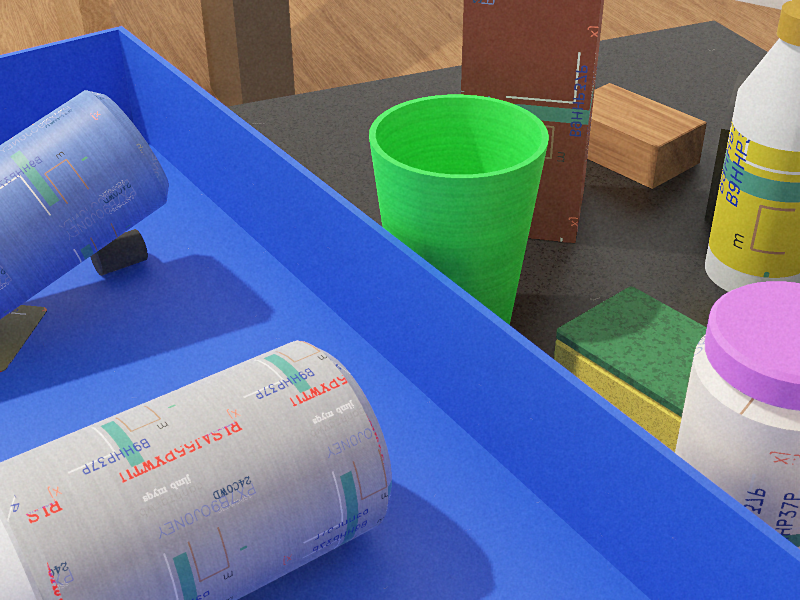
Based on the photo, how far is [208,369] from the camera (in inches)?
21.34

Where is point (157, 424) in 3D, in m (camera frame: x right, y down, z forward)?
(-0.086, 0.044, 0.390)

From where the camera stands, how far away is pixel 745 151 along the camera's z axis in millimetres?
554

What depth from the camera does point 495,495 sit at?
472 mm

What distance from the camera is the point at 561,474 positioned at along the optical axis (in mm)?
450

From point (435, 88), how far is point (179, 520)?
503mm

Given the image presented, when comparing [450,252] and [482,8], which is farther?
[482,8]

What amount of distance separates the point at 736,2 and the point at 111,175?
2402 millimetres

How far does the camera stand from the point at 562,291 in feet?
1.967

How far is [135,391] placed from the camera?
0.529 m

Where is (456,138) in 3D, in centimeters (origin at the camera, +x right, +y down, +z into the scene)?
(2.8, -8.1, 55.3)

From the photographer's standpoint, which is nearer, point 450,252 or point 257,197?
point 450,252

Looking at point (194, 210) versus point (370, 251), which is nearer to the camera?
point (370, 251)

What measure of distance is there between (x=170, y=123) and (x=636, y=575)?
0.412 m

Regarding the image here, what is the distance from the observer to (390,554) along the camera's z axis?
446 millimetres

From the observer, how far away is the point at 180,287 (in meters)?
0.599

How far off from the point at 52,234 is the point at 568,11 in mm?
278
